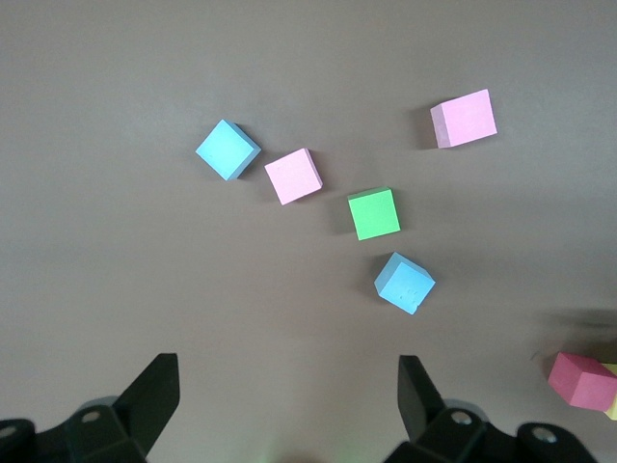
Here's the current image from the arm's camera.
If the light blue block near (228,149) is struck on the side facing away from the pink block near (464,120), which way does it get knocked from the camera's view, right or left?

right

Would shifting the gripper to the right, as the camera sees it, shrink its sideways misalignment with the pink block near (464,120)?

yes

